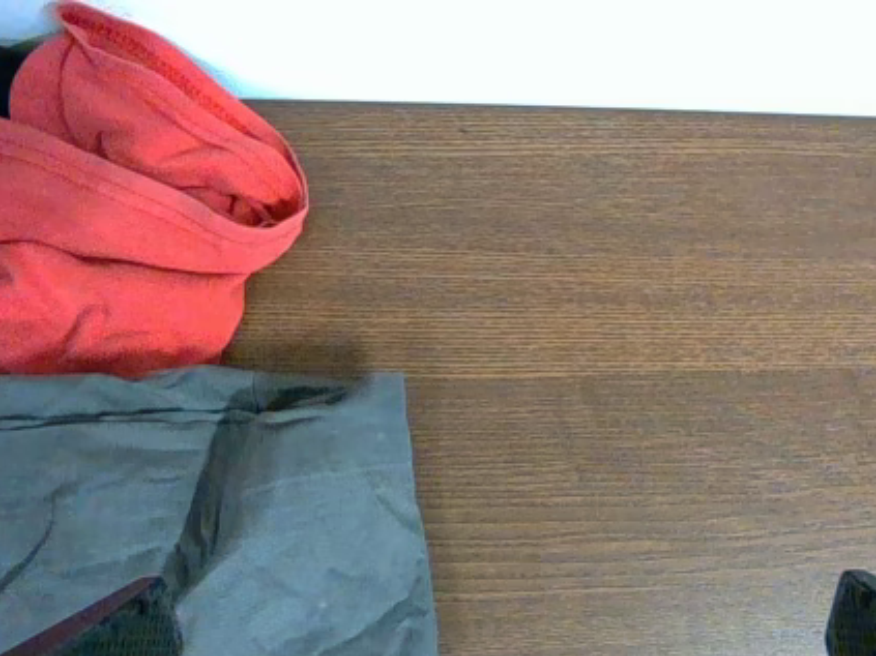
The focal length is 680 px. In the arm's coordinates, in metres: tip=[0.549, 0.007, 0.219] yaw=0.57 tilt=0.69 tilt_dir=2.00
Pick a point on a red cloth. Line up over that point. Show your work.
Red cloth: at (90, 214)
Spot straight below the gripper: (448, 553)
Offset right in the picture ≈ -0.162 m
Offset up in the picture ≈ 0.143 m
Picture right, in the arm's axes = (cos(yaw), sin(yaw)) = (cos(0.57), sin(0.57)) = (0.842, 0.540)
Picture up, in the arm's axes = (-sin(yaw), cos(yaw)) = (-0.540, 0.842)
Move = offset right × picture right + offset up × picture up = -0.162 × (0.842, 0.540) + 0.143 × (-0.540, 0.842) = (-0.214, 0.033) m
Goal = tip + move = (0.549, 0.007) + (-0.214, 0.033) = (0.335, 0.040) m
Length of the move = √((-0.214)² + 0.033²) = 0.217 m
Lined up before the move (within 0.02 m)? 0.217 ≥ 0.02, so no
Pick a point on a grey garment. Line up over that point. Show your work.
Grey garment: at (214, 476)
Spot straight below the gripper: (448, 553)
Offset right in the picture ≈ -0.100 m
Offset up in the picture ≈ 0.032 m
Picture right, in the arm's axes = (cos(yaw), sin(yaw)) = (cos(0.57), sin(0.57)) = (0.842, 0.540)
Picture up, in the arm's axes = (-sin(yaw), cos(yaw)) = (-0.540, 0.842)
Move = offset right × picture right + offset up × picture up = -0.100 × (0.842, 0.540) + 0.032 × (-0.540, 0.842) = (-0.101, -0.027) m
Goal = tip + move = (0.549, 0.007) + (-0.101, -0.027) = (0.448, -0.020) m
Length of the move = √((-0.101)² + (-0.027)²) = 0.105 m
Lined up before the move (within 0.02 m)? 0.105 ≥ 0.02, so no
